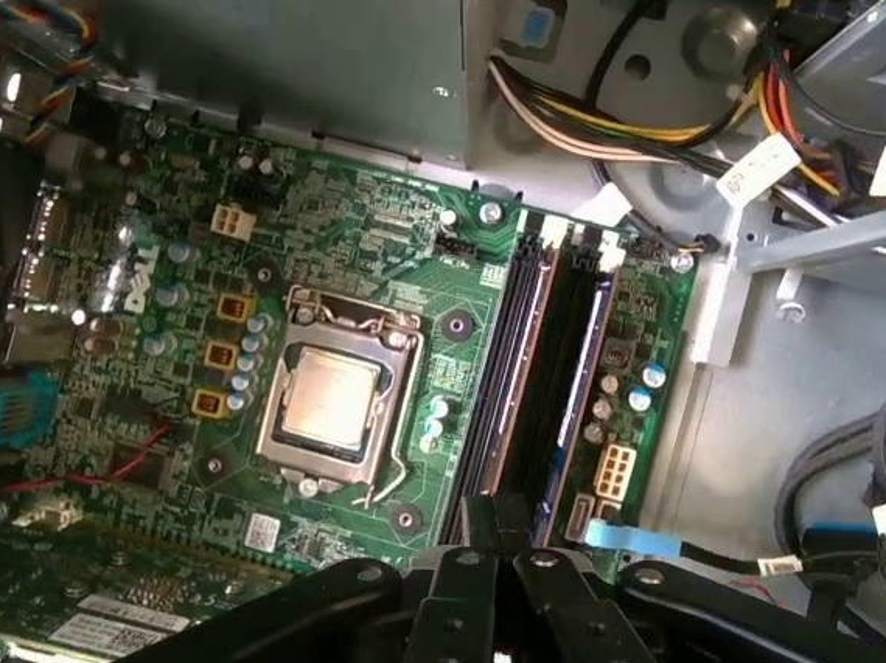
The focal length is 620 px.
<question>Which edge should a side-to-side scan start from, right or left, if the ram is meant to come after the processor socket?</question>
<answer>left</answer>
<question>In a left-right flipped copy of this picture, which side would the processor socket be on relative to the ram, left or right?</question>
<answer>right</answer>
